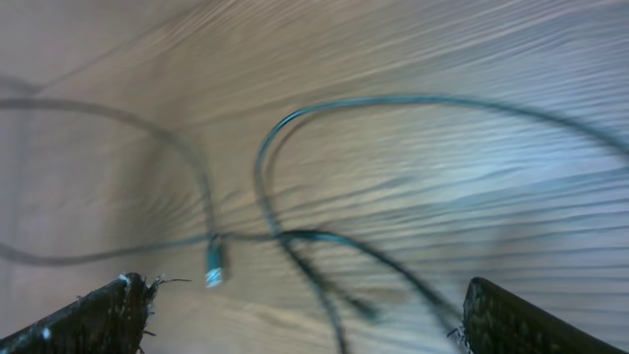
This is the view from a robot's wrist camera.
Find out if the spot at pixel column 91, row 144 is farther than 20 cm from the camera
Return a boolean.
True
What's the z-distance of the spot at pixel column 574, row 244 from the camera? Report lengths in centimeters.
19.8 cm
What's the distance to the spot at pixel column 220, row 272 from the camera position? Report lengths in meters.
0.354 m
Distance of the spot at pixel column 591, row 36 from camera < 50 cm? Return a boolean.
True
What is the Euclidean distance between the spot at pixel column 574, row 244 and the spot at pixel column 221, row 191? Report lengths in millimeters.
318 mm
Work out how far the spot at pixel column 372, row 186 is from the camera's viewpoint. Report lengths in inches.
10.7 in
